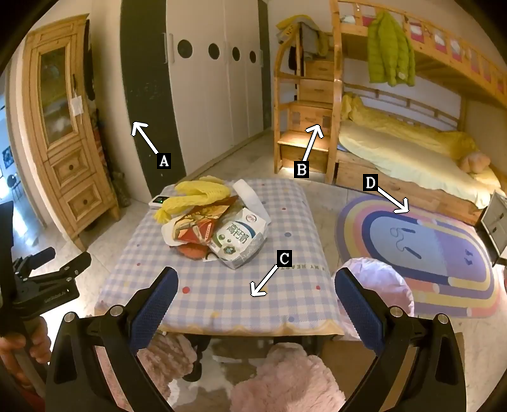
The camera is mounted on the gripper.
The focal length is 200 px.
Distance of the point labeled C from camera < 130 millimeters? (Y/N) N
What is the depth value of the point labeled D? about 1121 millimeters
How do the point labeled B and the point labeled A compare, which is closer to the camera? the point labeled A
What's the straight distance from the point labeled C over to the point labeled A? about 1207 millimeters
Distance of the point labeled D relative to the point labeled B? about 1020 millimeters
